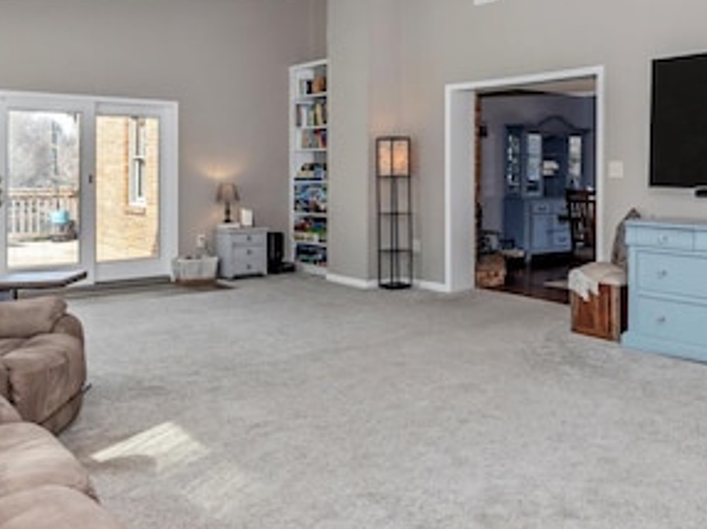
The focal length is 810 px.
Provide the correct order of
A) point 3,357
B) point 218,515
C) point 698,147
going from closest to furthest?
point 218,515 → point 3,357 → point 698,147

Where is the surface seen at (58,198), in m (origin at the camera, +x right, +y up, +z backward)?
(-3.02, 0.72, -8.78)

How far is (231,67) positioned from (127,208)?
1978 mm

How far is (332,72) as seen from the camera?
28.5 feet

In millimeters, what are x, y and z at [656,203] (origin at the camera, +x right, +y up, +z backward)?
(2286, 458, -5861)

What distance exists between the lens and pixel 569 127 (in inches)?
452

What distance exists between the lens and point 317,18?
9977 millimetres

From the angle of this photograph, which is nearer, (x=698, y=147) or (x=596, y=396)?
(x=596, y=396)

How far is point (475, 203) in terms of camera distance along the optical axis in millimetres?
8014

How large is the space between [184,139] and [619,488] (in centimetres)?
719

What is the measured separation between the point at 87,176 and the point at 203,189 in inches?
49.4

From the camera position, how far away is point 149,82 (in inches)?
356

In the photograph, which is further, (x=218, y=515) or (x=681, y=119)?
(x=681, y=119)

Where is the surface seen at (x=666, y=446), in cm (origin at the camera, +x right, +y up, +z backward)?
(143, -82, -363)

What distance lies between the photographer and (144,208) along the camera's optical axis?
927 cm

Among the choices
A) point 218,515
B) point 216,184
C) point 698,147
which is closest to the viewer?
point 218,515

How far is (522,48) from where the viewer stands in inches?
268

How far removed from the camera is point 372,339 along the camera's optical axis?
234 inches

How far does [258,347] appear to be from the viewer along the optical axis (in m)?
5.81

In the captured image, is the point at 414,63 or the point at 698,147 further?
the point at 414,63

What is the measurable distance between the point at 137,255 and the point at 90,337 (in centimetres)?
313

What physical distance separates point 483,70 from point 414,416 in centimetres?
407

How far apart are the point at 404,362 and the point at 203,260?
4.33 meters
